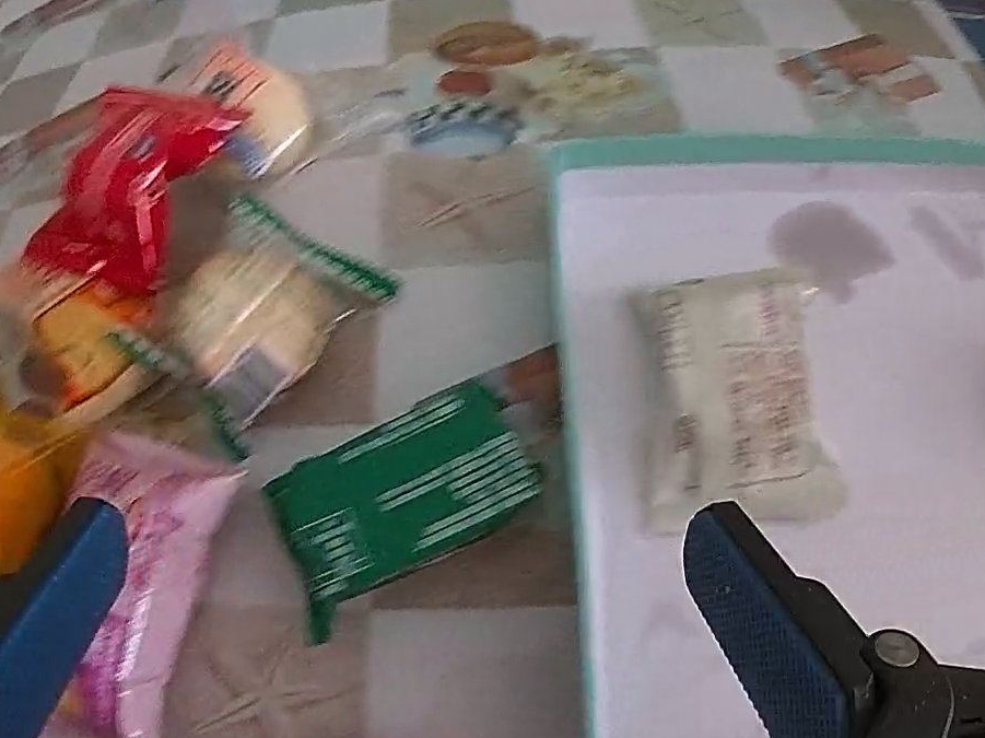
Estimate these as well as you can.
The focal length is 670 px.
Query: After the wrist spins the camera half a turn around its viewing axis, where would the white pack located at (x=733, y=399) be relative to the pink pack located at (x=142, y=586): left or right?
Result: Left
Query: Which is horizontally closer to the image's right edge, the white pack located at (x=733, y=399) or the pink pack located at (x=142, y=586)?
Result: The white pack
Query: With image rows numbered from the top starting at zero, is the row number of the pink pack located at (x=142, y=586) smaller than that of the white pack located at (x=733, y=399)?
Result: No
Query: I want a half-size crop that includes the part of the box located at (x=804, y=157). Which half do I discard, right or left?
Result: Left
